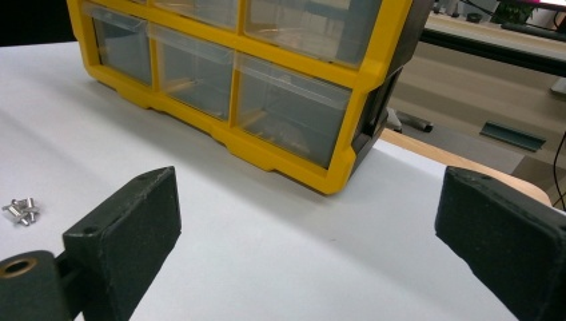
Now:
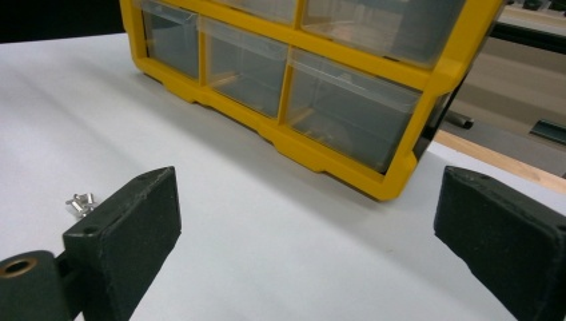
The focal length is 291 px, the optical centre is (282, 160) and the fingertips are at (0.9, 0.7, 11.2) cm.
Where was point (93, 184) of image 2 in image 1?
[35, 190]
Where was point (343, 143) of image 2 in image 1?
[293, 143]
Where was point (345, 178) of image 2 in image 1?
[293, 175]
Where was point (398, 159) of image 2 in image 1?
[337, 154]
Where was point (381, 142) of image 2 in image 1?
[325, 139]
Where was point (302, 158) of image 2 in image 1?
[253, 158]
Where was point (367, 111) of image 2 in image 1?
[310, 110]
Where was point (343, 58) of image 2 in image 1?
[283, 61]
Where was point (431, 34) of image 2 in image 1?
[357, 37]
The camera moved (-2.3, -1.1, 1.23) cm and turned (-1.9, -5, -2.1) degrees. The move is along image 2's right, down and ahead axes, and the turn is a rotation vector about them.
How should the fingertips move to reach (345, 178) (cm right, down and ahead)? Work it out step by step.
Same point in image 1: (293, 175)
Lens distortion: small
Corrected for the turn = (293, 175) rotated by (1.9, 5, 2.1) degrees = (318, 166)
Shift in x = 318 - 345 = -27 px
Pixels from centre = 318 - 282 = 36 px
Depth = (focal length * move right - pixels from centre * move ahead) / shift = (291 * (-2.3) - 36 * 1.23) / (-27) = (-669.3 - 44.28) / (-27) = -713.58 / (-27) = 26.4 cm
Right of the camera = (x - centre x) * depth / focal length = (345 - 282) * 26.4 / 291 = 5.7 cm
Down from the camera = (y - centre y) * depth / focal length = (178 - 160) * 26.4 / 291 = 1.6 cm
Offset = (right, down, depth) - fingertips = (5.7, 1.6, 26.4) - (0.9, 0.7, 11.2) = (4.8, 0.9, 15.2) cm
Between the fingers? no
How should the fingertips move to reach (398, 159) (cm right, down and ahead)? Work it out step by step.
Same point in image 1: (337, 154)
Lens distortion: small
Corrected for the turn = (337, 154) rotated by (1.9, 5, 2.1) degrees = (364, 147)
Shift in x = 364 - 398 = -34 px
Pixels from centre = 364 - 282 = 82 px
Depth = (focal length * move right - pixels from centre * move ahead) / shift = (291 * (-2.3) - 82 * 1.23) / (-34) = (-669.3 - 100.86) / (-34) = -770.16 / (-34) = 22.7 cm
Right of the camera = (x - centre x) * depth / focal length = (398 - 282) * 22.7 / 291 = 9.0 cm
Down from the camera = (y - centre y) * depth / focal length = (159 - 160) * 22.7 / 291 = -0.1 cm
Offset = (right, down, depth) - fingertips = (9.0, -0.1, 22.7) - (0.9, 0.7, 11.2) = (8.1, -0.8, 11.5) cm
Between the fingers? no
